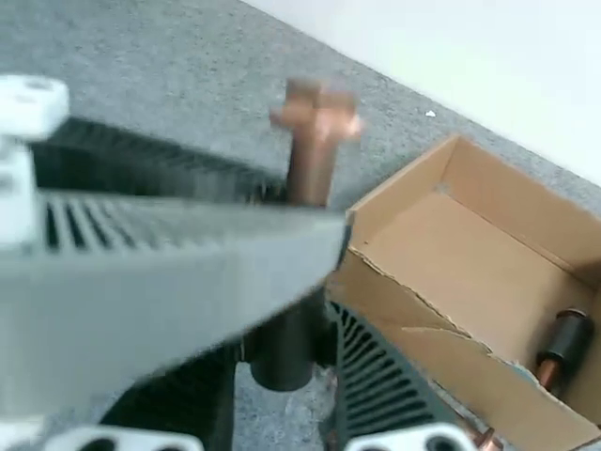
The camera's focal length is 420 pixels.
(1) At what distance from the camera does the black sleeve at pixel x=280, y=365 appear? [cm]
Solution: 10.9cm
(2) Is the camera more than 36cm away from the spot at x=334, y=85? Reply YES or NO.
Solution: YES
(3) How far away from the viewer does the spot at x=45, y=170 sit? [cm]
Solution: 8.4cm
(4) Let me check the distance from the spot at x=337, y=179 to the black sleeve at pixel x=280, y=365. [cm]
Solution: 24.4cm
